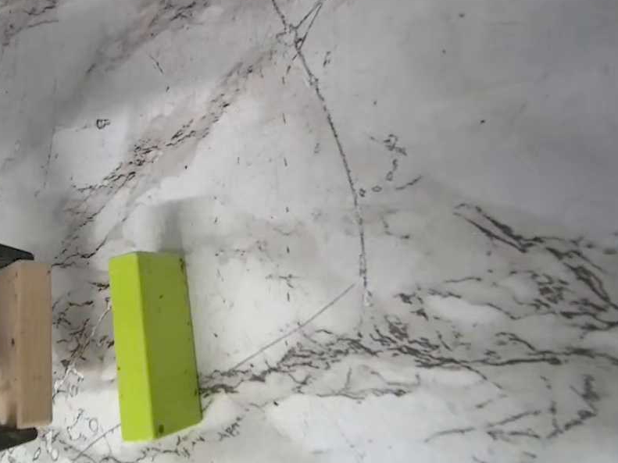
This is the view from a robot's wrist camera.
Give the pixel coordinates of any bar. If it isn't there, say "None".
(x=155, y=347)

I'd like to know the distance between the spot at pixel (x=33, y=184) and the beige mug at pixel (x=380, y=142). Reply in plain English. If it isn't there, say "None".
None

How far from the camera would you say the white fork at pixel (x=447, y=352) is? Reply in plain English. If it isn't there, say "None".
None

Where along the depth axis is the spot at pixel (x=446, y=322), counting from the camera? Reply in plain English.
It's about 16.8 centimetres away.

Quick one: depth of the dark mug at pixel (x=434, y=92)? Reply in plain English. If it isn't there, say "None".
None

